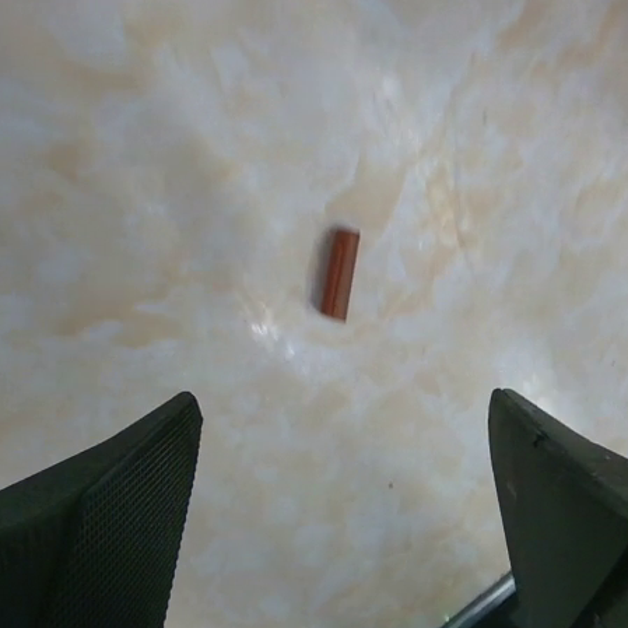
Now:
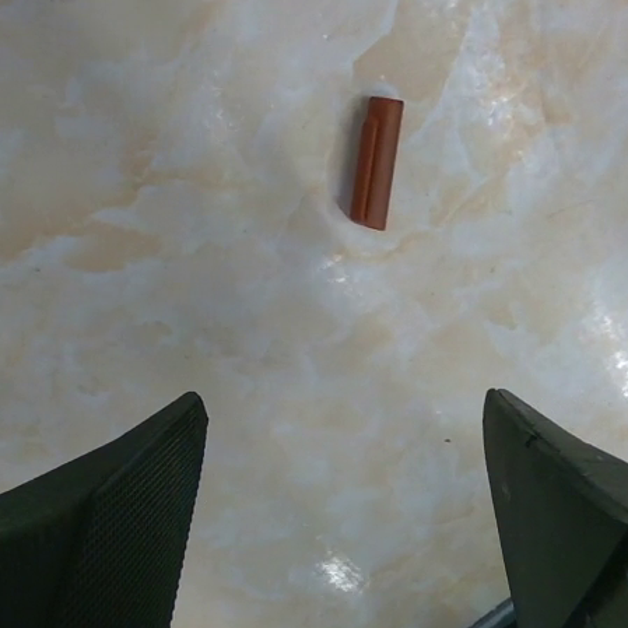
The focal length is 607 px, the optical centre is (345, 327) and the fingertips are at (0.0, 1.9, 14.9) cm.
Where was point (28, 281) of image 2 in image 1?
[81, 354]
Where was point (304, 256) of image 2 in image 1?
[284, 339]
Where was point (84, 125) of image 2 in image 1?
[136, 242]
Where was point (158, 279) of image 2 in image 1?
[176, 354]
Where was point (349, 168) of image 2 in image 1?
[320, 277]
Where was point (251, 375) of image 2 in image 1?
[240, 429]
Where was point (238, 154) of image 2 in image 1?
[241, 265]
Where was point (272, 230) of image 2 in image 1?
[262, 319]
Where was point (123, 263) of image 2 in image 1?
[152, 342]
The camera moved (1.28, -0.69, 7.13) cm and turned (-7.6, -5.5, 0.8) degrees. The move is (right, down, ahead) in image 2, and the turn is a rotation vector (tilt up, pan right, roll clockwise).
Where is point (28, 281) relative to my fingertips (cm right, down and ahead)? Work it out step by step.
Same point in image 1: (81, 354)
Lens distortion: small
With the camera's turn undone = (81, 354) rotated by (7.6, 5.5, -0.8) degrees = (147, 277)
Disparity in x = 147 - 28 = 119 px
Pixels from centre = 147 - 345 = -198 px
Depth = (focal length · move right - pixels from centre · move ahead) / disparity = (607 · 1.28 - (-198) · 7.13) / 119 = (776.96 - (-1411.74)) / 119 = 2188.7 / 119 = 18.4 cm
Right of the camera = (x - centre x) · depth / focal length = (28 - 345) · 18.4 / 607 = -9.6 cm
Down from the camera = (y - centre y) · depth / focal length = (281 - 327) · 18.4 / 607 = -1.4 cm
Offset = (right, down, depth) - fingertips = (-9.6, -1.4, 18.4) - (0.0, 1.9, 14.9) = (-9.6, -3.3, 3.5) cm
Between the fingers? no
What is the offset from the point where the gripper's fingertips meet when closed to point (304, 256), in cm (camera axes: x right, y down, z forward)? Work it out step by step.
Same point in image 1: (284, 339)
Lens distortion: small
With the camera's turn undone = (284, 339) rotated by (7.6, 5.5, -0.8) degrees = (342, 259)
Disparity in x = 342 - 304 = 38 px
Pixels from centre = 342 - 345 = -3 px
Depth = (focal length · move right - pixels from centre · move ahead) / disparity = (607 · 1.28 - (-3) · 7.13) / 38 = (776.96 - (-21.39)) / 38 = 798.35 / 38 = 21.0 cm
Right of the camera = (x - centre x) · depth / focal length = (304 - 345) · 21.0 / 607 = -1.4 cm
Down from the camera = (y - centre y) · depth / focal length = (256 - 327) · 21.0 / 607 = -2.5 cm
Offset = (right, down, depth) - fingertips = (-1.4, -2.5, 21.0) - (0.0, 1.9, 14.9) = (-1.4, -4.4, 6.1) cm
Between the fingers? no
